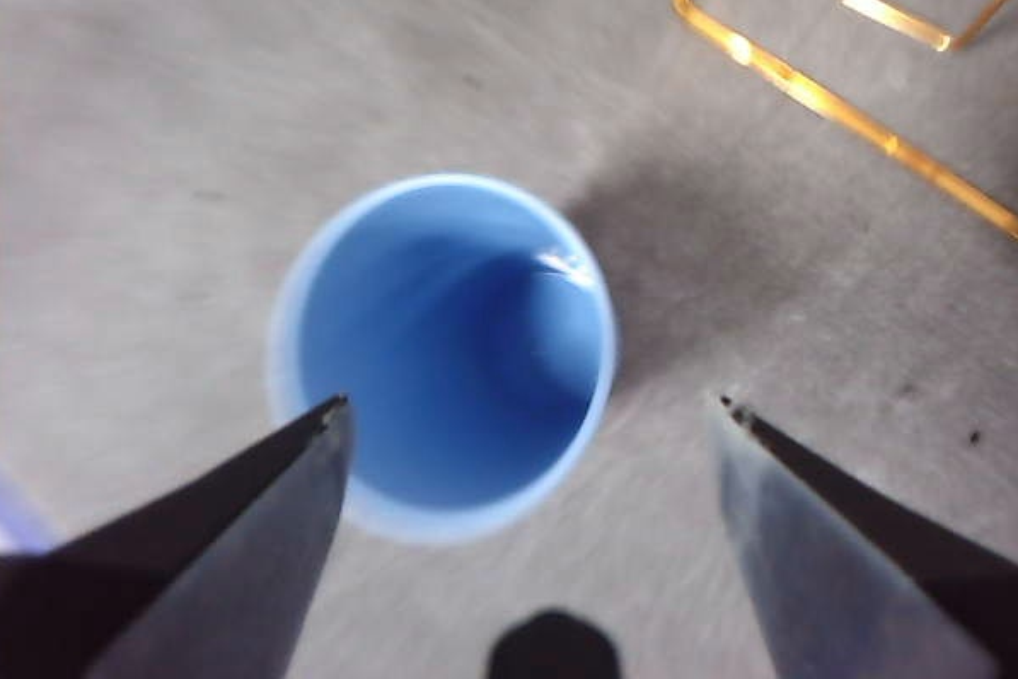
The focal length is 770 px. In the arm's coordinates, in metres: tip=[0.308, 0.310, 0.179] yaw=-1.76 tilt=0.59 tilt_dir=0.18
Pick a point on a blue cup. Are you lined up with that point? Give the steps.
Blue cup: pixel (445, 302)
Spot straight below the gripper: (644, 424)
Error right in the image ≈ -0.063 m
Error up in the image ≈ 0.040 m
Image right, in the arm's axes = (cos(yaw), sin(yaw)) = (cos(-1.76), sin(-1.76)) = (-0.188, -0.982)
Image up, in the arm's axes = (-sin(yaw), cos(yaw)) = (0.982, -0.188)
Move = error right * image right + error up * image up = -0.063 * (-0.188, -0.982) + 0.040 * (0.982, -0.188) = (0.051, 0.054) m
New position = tip + move = (0.308, 0.310) + (0.051, 0.054) = (0.359, 0.364) m
Distance to move = sqrt(0.051^2 + 0.054^2) = 0.074 m
Lined up (within 0.02 m)? 0.074 >= 0.02, so no
